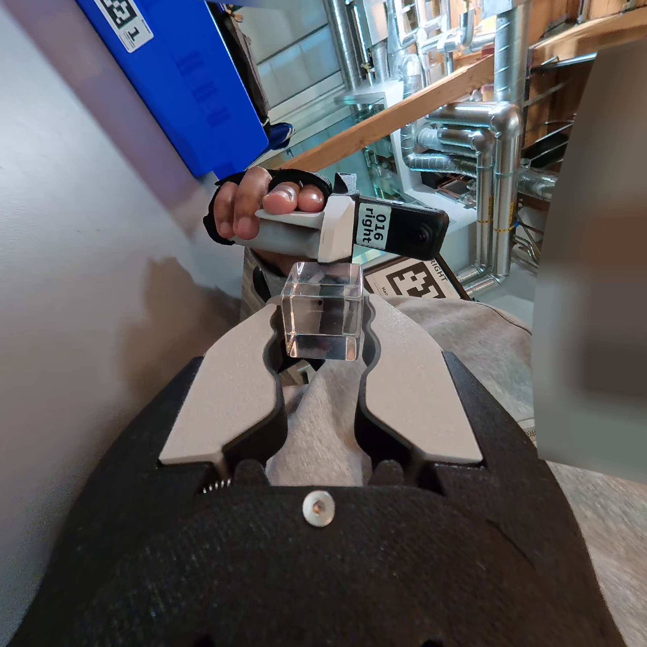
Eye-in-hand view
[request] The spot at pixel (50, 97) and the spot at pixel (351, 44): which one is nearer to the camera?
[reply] spot at pixel (50, 97)
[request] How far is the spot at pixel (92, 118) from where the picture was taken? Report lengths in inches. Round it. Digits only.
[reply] 7
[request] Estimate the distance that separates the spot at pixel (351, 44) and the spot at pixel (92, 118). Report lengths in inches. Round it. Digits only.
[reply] 270
